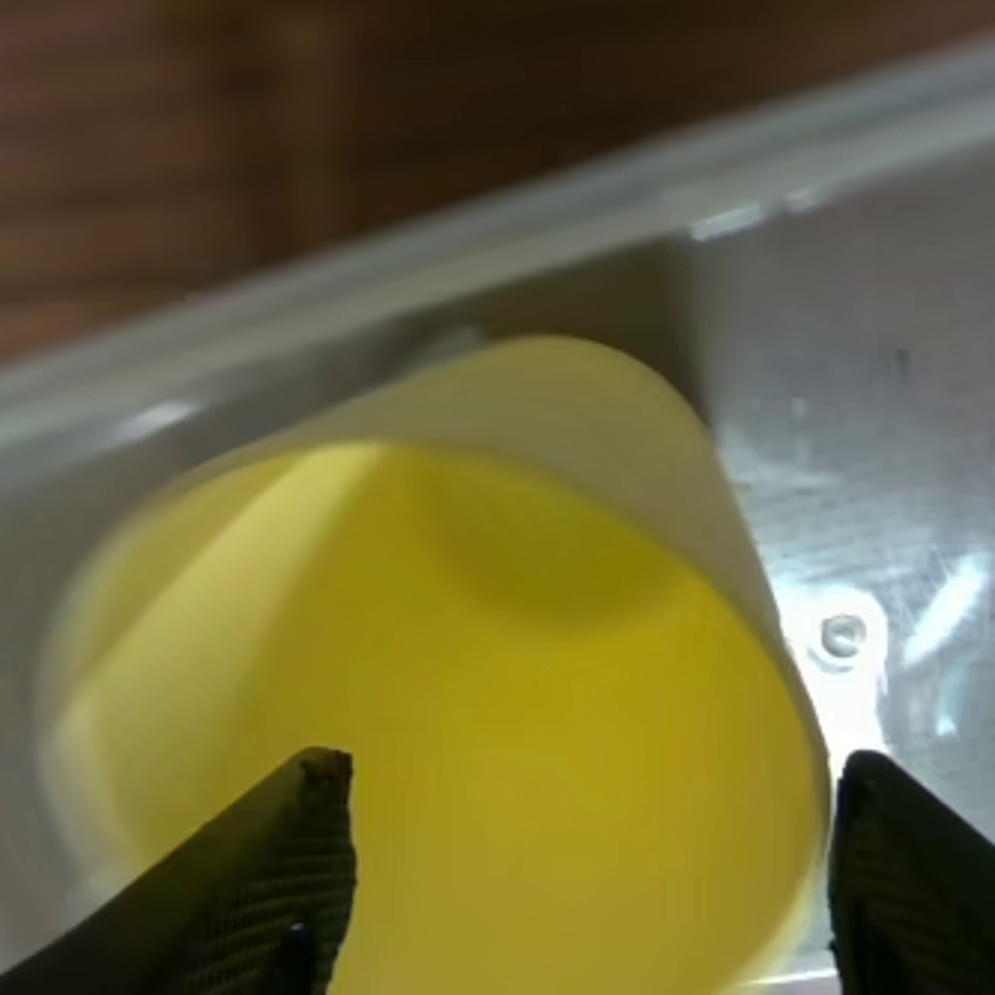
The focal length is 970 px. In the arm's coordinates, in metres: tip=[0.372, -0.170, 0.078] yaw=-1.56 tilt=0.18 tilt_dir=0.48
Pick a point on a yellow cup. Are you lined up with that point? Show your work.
Yellow cup: at (443, 590)
Spot straight below the gripper: (604, 533)
Gap right in the image: about -0.026 m
Gap up in the image: about -0.009 m
Image right, in the arm's axes = (cos(yaw), sin(yaw)) = (cos(-1.56), sin(-1.56)) = (0.011, -1.000)
Image up, in the arm's axes = (-sin(yaw), cos(yaw)) = (1.000, 0.011)
Move = gap right * image right + gap up * image up = -0.026 * (0.011, -1.000) + (-0.009) * (1.000, 0.011) = (-0.009, 0.026) m
Target = tip + move = (0.372, -0.170) + (-0.009, 0.026) = (0.363, -0.144) m
Distance to move = sqrt((-0.009)^2 + 0.026^2) = 0.028 m
Lined up (within 0.02 m)? 0.028 >= 0.02, so no
